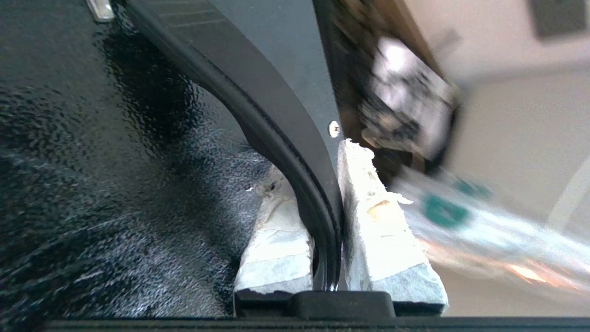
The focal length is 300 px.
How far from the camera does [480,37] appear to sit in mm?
731

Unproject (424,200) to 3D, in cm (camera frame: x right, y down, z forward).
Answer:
(25.0, 6.4, 57.7)

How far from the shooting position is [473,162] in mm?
765

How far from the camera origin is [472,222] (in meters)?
0.532

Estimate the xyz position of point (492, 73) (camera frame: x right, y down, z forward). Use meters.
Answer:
(0.541, -0.260, 0.811)

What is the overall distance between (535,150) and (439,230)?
0.352 meters

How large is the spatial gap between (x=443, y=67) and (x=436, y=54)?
53mm

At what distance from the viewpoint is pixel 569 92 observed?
68.6 centimetres

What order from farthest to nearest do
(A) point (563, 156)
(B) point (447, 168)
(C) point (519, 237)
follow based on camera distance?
(B) point (447, 168)
(A) point (563, 156)
(C) point (519, 237)

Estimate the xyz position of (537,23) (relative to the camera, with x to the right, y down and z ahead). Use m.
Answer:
(0.531, -0.317, 0.649)

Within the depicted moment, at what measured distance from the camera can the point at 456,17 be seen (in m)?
0.708

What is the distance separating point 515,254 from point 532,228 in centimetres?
5.3

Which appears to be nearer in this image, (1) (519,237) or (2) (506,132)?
(1) (519,237)

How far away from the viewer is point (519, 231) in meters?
0.505

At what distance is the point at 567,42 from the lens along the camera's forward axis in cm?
66.7

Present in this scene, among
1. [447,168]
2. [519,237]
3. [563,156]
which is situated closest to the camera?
[519,237]

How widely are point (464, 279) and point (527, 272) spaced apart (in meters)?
0.127

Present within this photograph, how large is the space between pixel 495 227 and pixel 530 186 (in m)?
0.232

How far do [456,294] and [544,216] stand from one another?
9.60 inches

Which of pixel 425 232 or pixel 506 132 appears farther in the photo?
pixel 506 132

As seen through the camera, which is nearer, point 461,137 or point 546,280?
point 546,280

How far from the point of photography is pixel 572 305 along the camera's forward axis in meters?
0.513

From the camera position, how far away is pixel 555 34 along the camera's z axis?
0.657 metres
